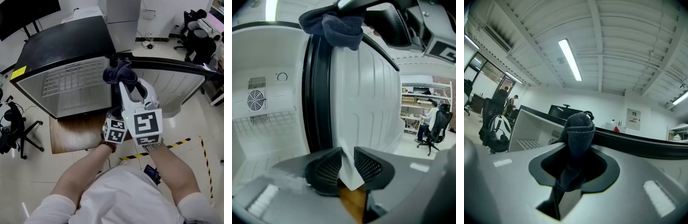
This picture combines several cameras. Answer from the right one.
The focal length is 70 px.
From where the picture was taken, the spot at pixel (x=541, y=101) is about 9.8 feet away.
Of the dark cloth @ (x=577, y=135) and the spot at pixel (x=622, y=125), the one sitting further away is the spot at pixel (x=622, y=125).
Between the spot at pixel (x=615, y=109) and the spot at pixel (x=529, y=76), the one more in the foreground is the spot at pixel (x=615, y=109).
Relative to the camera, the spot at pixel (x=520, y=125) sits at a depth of 1.1 feet.
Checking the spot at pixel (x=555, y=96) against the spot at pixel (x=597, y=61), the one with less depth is the spot at pixel (x=597, y=61).
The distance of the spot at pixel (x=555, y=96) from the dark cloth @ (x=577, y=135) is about 10.2 feet.
